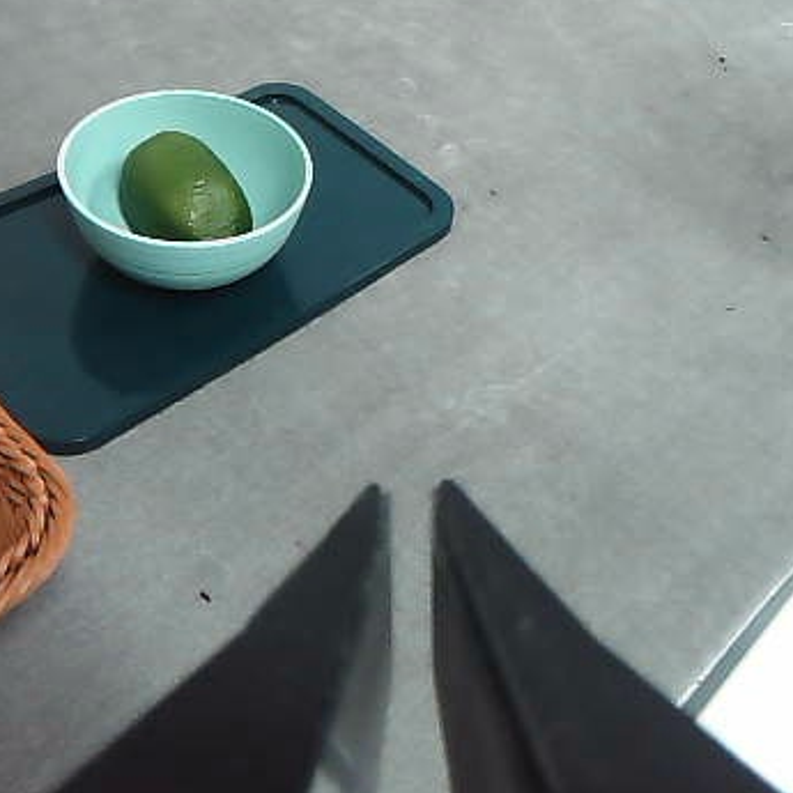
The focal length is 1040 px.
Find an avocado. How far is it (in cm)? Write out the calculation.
Pixel: (182, 187)
Opposite edges: (120, 186), (237, 186)
Size in the image = 237 − 120 = 117 px
Actual size ≈ 5.8 cm
Depth = focal length × actual size / size in the image = 1040 × 5.8 / 117 = 51.6 cm
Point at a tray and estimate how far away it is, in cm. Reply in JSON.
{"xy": [31, 332], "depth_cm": 49.5}
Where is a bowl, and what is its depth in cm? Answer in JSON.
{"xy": [95, 145], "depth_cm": 53.2}
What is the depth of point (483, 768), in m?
0.088
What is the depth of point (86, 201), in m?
0.522
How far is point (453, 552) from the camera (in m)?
0.102
